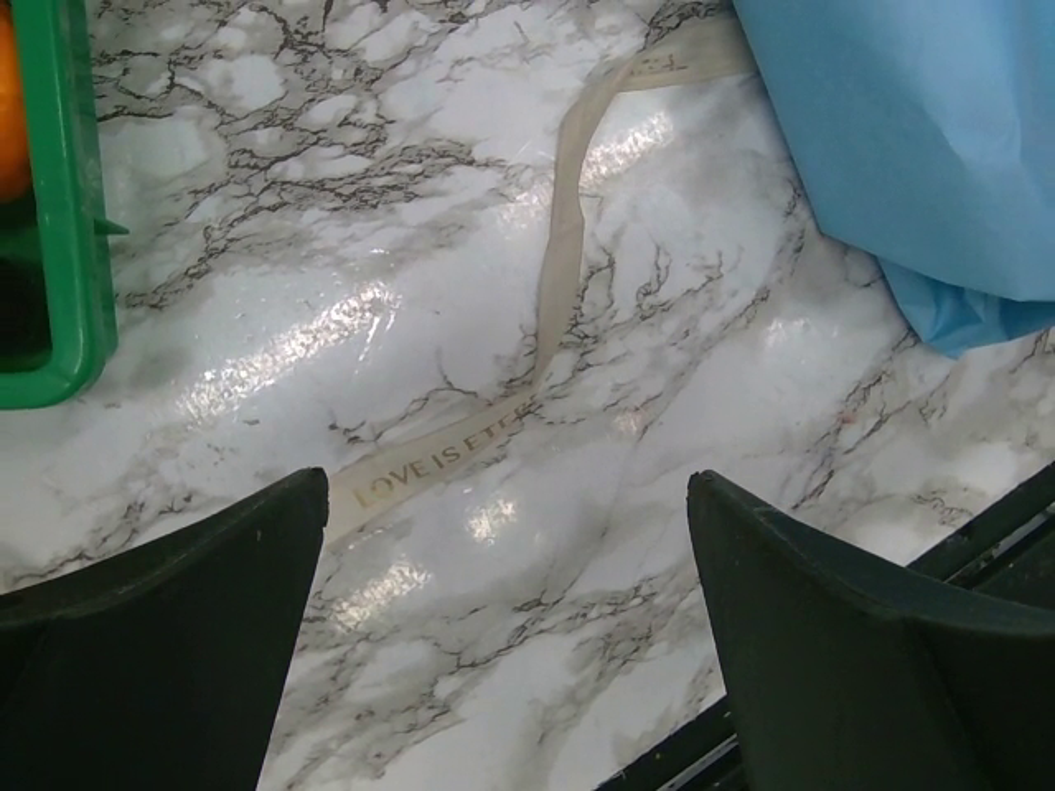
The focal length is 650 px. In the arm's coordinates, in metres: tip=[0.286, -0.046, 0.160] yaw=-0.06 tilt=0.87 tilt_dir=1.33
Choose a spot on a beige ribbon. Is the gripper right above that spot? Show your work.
Beige ribbon: at (701, 50)
Where the gripper would land: (450, 436)
Gap right in the picture ≈ 0.117 m
Gap up in the picture ≈ 0.180 m
Picture right, in the arm's axes = (cos(yaw), sin(yaw)) = (cos(-0.06), sin(-0.06)) = (0.998, -0.060)
Picture up, in the arm's axes = (-sin(yaw), cos(yaw)) = (0.060, 0.998)
Move = gap right × picture right + gap up × picture up = 0.117 × (0.998, -0.060) + 0.180 × (0.060, 0.998) = (0.128, 0.173) m
Target = tip + move = (0.286, -0.046) + (0.128, 0.173) = (0.414, 0.127) m
Length of the move = √(0.128² + 0.173²) = 0.215 m
Lined up (within 0.02 m)? 0.215 ≥ 0.02, so no
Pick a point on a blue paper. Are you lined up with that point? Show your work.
Blue paper: at (914, 106)
Where the gripper would land: (450, 436)
Gap right in the picture ≈ 0.168 m
Gap up in the picture ≈ 0.127 m
Picture right, in the arm's axes = (cos(yaw), sin(yaw)) = (cos(-0.06), sin(-0.06)) = (0.998, -0.060)
Picture up, in the arm's axes = (-sin(yaw), cos(yaw)) = (0.060, 0.998)
Move = gap right × picture right + gap up × picture up = 0.168 × (0.998, -0.060) + 0.127 × (0.060, 0.998) = (0.175, 0.117) m
Target = tip + move = (0.286, -0.046) + (0.175, 0.117) = (0.461, 0.071) m
Length of the move = √(0.175² + 0.117²) = 0.211 m
Lined up (within 0.02 m)? 0.211 ≥ 0.02, so no
